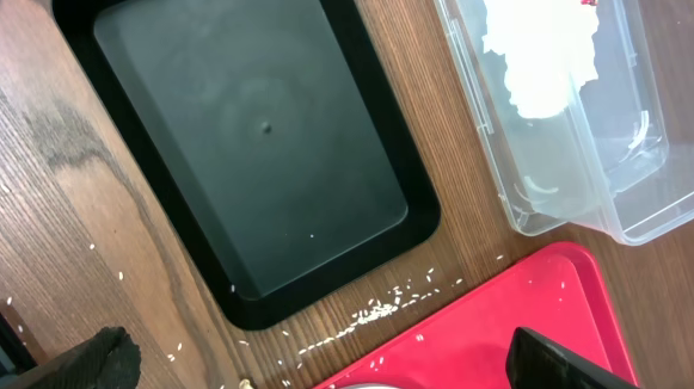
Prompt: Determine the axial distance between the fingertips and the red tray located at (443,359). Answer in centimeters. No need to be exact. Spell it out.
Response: twenty centimetres

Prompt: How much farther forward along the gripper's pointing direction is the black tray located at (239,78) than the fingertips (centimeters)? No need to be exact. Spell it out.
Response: twenty-five centimetres

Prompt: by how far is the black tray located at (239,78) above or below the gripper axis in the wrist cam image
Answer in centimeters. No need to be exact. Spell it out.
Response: up: three centimetres

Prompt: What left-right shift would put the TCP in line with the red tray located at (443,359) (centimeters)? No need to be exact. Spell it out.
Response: right: twelve centimetres

